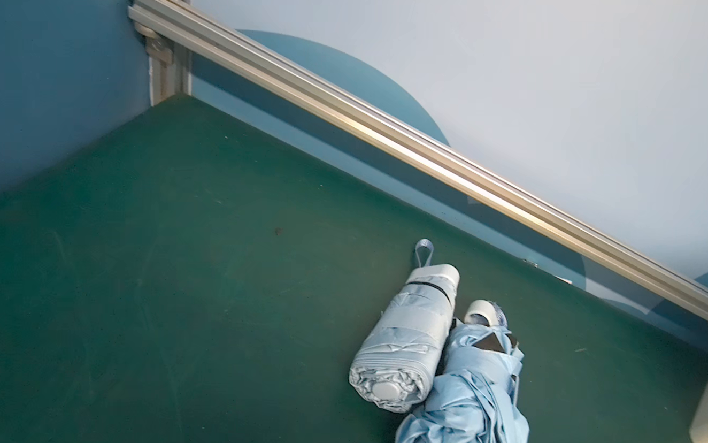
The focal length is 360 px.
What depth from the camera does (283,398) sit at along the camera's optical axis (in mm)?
246

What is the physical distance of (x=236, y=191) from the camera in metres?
0.392

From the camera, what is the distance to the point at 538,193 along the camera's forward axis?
1.612ft

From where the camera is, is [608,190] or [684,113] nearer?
[684,113]

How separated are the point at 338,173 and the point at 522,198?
23.4cm

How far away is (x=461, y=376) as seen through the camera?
9.36 inches

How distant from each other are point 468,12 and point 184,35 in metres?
0.301

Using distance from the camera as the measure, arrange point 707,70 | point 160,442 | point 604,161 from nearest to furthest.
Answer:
point 160,442, point 707,70, point 604,161

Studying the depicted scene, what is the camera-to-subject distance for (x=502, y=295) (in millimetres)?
415

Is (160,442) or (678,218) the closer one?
(160,442)

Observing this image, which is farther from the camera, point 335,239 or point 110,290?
point 335,239

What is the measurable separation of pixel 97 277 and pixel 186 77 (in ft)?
0.990

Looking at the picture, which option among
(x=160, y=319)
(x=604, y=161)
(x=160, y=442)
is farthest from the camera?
(x=604, y=161)

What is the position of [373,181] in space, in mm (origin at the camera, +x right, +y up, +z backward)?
(29, 46, -500)

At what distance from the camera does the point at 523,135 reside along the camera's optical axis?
1.515ft

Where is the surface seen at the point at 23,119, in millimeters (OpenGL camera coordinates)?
(-278, 77, -358)

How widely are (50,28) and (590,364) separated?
612 millimetres

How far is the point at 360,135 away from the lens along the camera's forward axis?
0.447 meters

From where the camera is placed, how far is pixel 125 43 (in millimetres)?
446

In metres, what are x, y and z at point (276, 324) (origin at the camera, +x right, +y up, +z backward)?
(-0.061, -0.079, -0.290)

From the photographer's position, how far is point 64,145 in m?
0.399

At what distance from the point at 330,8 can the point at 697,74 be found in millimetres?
404

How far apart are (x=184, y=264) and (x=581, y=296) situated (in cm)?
49.6
